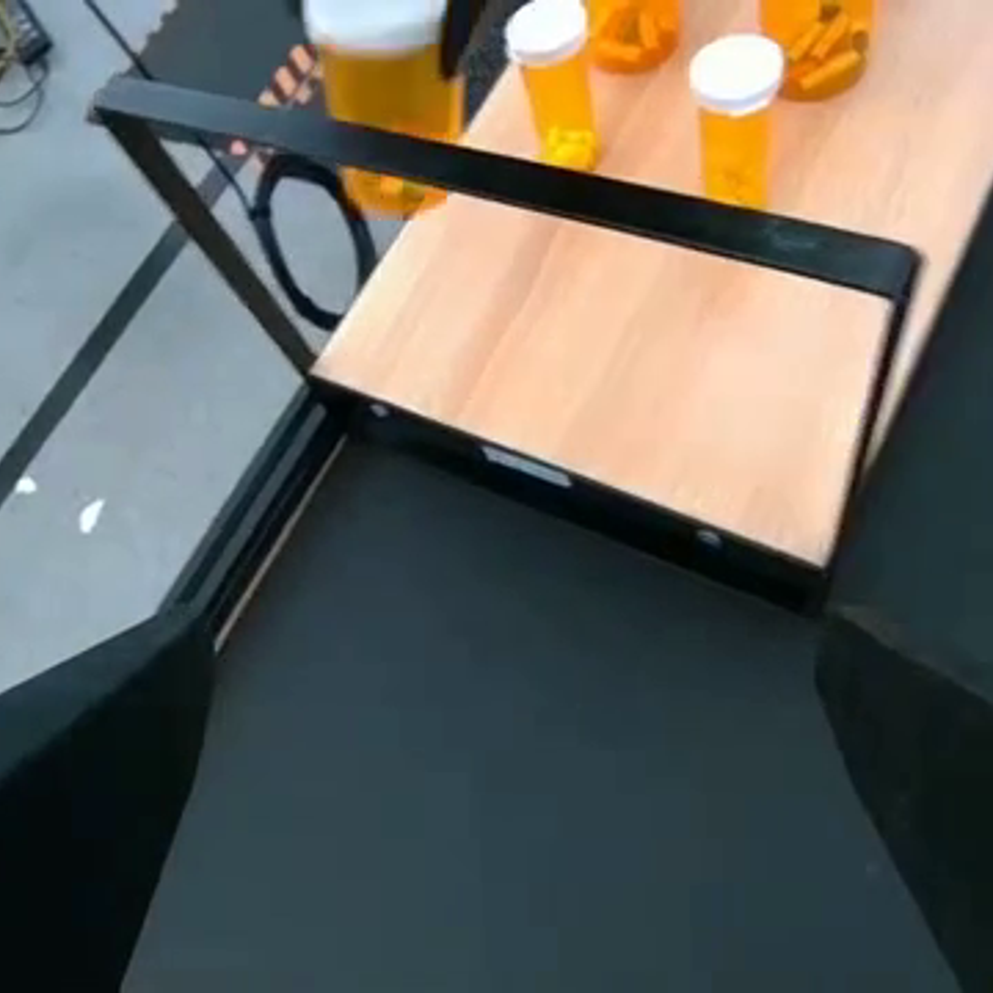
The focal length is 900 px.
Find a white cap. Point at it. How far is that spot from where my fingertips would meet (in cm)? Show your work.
Where the fingertips would meet: at (515, 661), depth ≈ 11.0 cm
White cap: at (740, 64), depth ≈ 26.6 cm
Ahead = object depth − fingertip depth = 26.6 − 11.0 = 15.6 cm
Right of the fingertips ≈ 8.2 cm
Down from the fingertips ≈ -15.1 cm
Straight-line distance = √(ahead² + right² + down²) = √(15.6² + 8.2² + (-15.1)²) = 23.2 cm
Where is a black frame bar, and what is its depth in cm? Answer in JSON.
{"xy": [153, 111], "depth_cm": 21.8}
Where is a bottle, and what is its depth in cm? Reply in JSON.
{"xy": [398, 97], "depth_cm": 24.8}
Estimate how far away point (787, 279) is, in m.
0.30
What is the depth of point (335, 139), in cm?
19.4
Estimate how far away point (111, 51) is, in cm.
210.7
